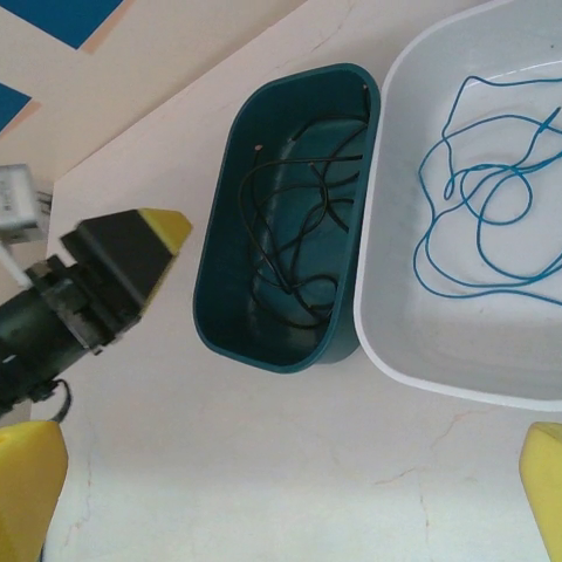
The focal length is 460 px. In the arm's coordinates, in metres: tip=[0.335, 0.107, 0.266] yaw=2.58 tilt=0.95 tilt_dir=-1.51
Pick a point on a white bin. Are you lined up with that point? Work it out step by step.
White bin: pixel (383, 293)
Going straight down, the gripper lands at: (545, 418)
Error right in the picture ≈ -0.087 m
Error up in the picture ≈ 0.084 m
Picture right, in the arm's axes = (cos(yaw), sin(yaw)) = (cos(2.58), sin(2.58)) = (-0.846, 0.533)
Picture up, in the arm's axes = (-sin(yaw), cos(yaw)) = (-0.533, -0.846)
Move = error right × picture right + error up × picture up = -0.087 × (-0.846, 0.533) + 0.084 × (-0.533, -0.846) = (0.029, -0.117) m
Target = tip + move = (0.335, 0.107) + (0.029, -0.117) = (0.364, -0.010) m
Distance to move = √(0.029² + (-0.117)²) = 0.121 m
Lined up (within 0.02 m)? 0.121 ≥ 0.02, so no
